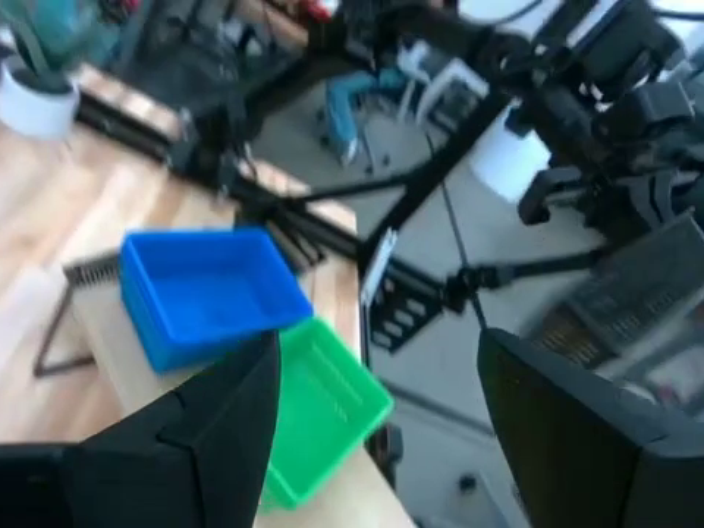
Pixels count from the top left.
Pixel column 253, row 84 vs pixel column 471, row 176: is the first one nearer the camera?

Yep

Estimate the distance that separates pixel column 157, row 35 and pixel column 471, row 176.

~337.6 centimetres

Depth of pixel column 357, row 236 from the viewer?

~102.5 centimetres

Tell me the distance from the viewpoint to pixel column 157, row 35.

~260.9 centimetres

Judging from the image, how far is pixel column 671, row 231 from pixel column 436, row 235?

~319.7 centimetres

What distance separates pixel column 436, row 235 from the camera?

~356.3 centimetres

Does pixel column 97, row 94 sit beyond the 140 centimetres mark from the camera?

Nope

